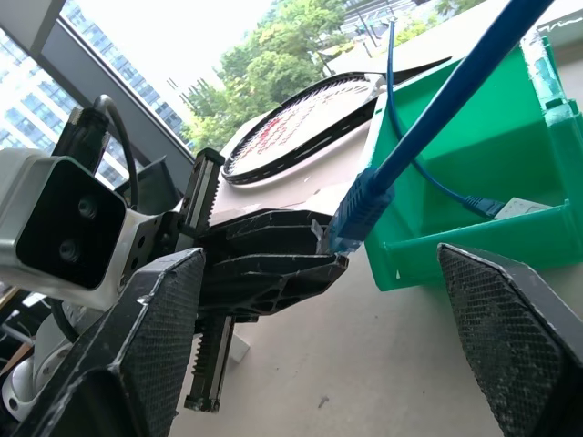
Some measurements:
- the spot at column 144, row 293 depth value (centimetres): 7
- farther one between the spot at column 356, row 217 and the spot at column 35, row 185: spot at column 35, row 185
- camera-to-spot at column 463, row 157 distance (centimetres): 29
- 3D dist the spot at column 417, row 228 to the spot at column 539, row 374 (centimetres): 20
